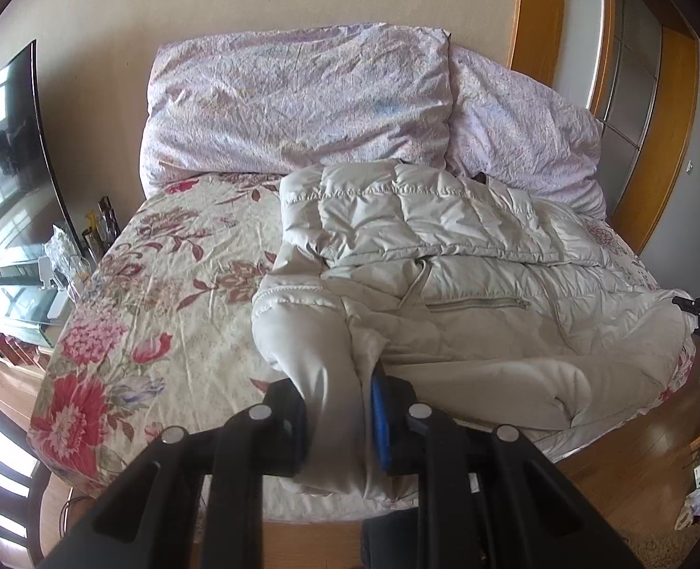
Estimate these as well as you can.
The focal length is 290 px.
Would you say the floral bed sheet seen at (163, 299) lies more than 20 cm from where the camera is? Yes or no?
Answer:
yes
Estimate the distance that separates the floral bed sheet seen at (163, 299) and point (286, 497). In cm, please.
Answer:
They're about 23.4 cm apart.
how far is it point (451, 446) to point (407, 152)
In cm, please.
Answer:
Close to 51.6 cm.
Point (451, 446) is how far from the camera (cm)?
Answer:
Around 6.2 cm.
